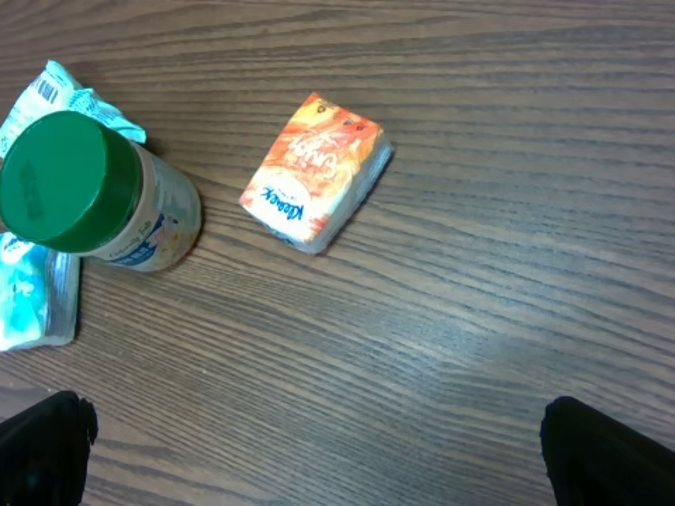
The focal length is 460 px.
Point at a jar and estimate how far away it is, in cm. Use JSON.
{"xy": [94, 201], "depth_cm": 20.4}
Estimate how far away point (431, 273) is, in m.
0.236
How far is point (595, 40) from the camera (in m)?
0.239
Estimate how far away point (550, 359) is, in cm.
21.2
